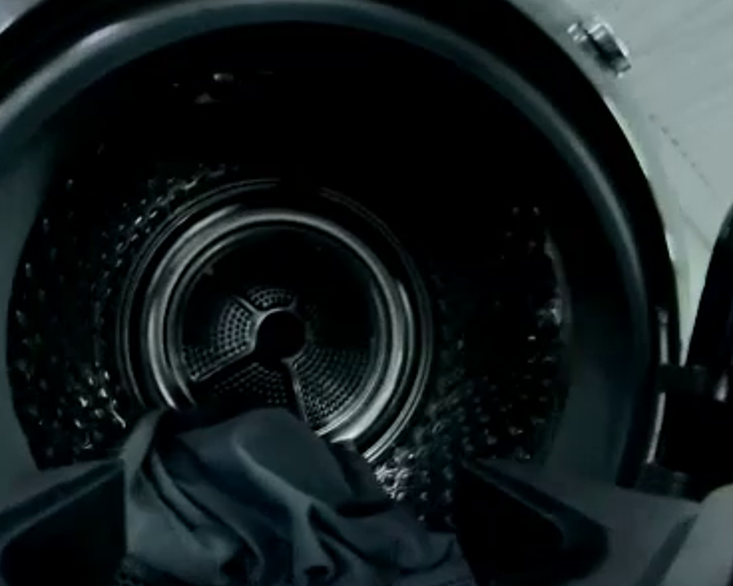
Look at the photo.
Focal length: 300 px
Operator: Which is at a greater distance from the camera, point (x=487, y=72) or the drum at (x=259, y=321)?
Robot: Farther: the drum at (x=259, y=321)
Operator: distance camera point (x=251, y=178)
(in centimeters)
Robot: That's 50.4 cm.
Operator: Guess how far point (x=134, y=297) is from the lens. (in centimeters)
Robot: Approximately 41.1 cm.
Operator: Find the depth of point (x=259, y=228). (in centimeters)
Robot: I'd estimate 53.9 cm.
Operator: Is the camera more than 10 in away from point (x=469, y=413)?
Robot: yes
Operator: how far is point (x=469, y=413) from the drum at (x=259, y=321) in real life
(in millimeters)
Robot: Just about 388 mm.
